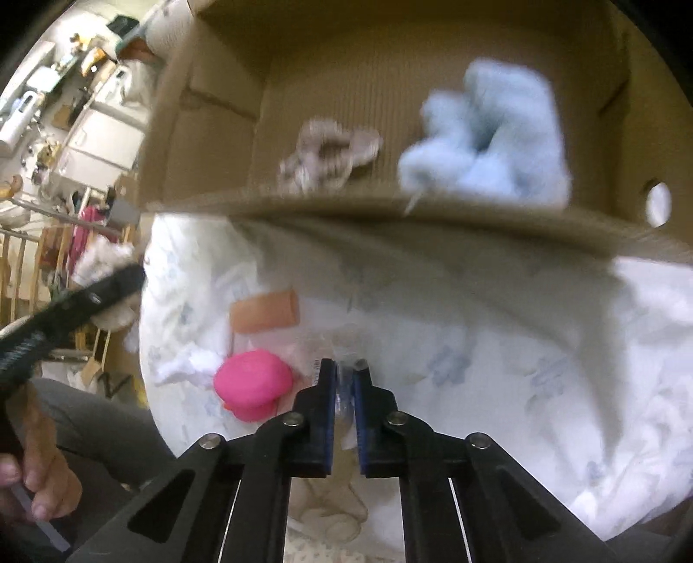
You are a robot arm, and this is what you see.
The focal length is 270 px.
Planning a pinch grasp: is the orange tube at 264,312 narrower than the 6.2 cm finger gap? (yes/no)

yes

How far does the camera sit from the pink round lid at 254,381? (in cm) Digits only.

13.8

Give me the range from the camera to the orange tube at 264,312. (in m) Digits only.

0.164

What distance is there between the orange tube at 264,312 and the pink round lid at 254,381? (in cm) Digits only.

4.6

